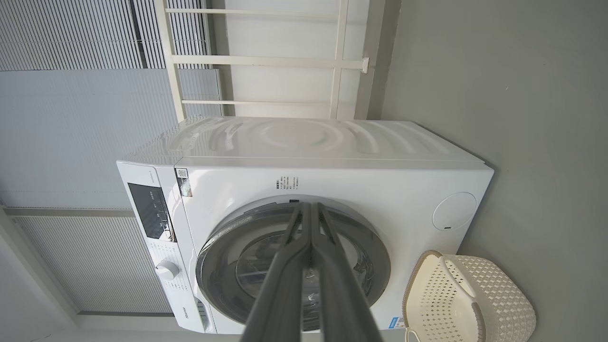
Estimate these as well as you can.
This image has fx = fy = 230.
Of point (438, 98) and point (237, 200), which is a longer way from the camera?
My answer is point (438, 98).
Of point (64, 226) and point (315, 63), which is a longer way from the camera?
My answer is point (64, 226).
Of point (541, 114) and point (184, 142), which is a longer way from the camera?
My answer is point (184, 142).
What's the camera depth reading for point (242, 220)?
Roughly 17.9 inches.
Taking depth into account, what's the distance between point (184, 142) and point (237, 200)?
I get 8.1 inches.
